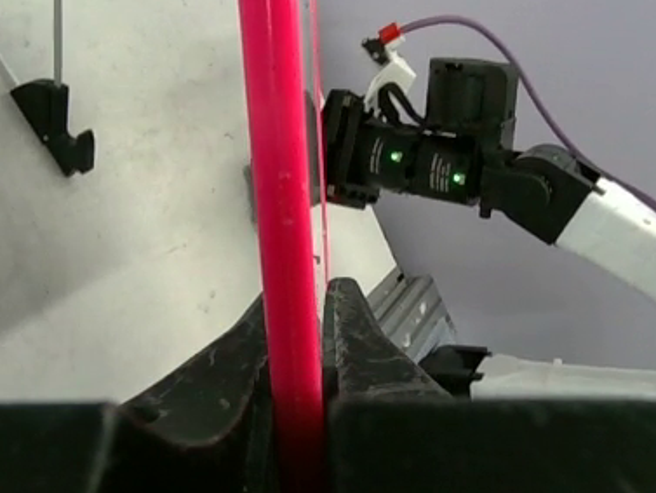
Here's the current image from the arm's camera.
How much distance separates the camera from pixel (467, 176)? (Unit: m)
approximately 0.550 m

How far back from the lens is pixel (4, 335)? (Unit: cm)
approximately 42.9 cm

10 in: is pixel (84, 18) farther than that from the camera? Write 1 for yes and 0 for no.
1

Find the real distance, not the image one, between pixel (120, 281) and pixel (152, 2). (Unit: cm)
approximately 27.7 cm

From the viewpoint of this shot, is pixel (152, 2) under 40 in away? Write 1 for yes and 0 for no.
1

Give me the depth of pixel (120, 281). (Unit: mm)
approximately 515 mm

